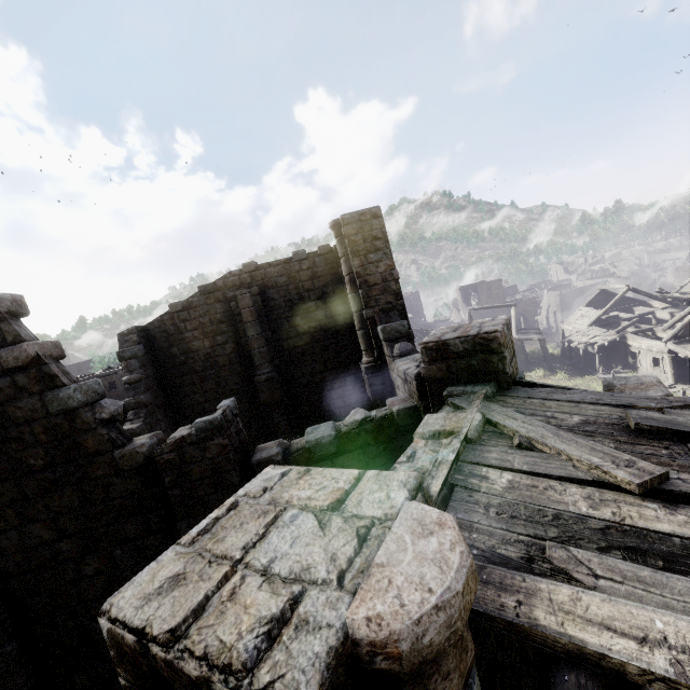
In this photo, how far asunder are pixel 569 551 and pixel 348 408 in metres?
14.3

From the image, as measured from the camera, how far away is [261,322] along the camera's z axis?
1548 cm

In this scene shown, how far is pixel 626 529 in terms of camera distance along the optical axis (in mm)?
2566

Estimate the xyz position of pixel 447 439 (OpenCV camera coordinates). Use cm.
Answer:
(120, 110, 402)

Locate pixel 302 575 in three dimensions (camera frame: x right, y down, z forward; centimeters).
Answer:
(-19, 104, 156)

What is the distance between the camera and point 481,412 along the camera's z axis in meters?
4.39

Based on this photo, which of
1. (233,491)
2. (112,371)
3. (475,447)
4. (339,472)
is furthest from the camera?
(112,371)

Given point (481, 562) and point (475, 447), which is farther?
point (475, 447)

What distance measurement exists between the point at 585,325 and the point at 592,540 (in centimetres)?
4064

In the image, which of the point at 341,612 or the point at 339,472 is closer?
the point at 341,612

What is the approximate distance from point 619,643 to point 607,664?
12 cm

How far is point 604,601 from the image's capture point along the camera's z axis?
78.5 inches

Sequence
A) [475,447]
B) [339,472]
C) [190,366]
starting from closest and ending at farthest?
[339,472], [475,447], [190,366]

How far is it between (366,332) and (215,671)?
10329 mm

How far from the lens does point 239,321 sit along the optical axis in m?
15.4

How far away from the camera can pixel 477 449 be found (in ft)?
12.3

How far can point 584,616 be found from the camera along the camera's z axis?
1.93 metres

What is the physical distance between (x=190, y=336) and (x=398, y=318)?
984cm

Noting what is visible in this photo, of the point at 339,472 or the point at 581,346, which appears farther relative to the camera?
the point at 581,346

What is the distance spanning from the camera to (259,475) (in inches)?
103

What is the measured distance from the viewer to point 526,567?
234 centimetres

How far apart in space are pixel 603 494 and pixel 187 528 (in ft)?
21.8

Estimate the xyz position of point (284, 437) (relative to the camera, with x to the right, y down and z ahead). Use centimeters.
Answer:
(-280, 423, 1584)
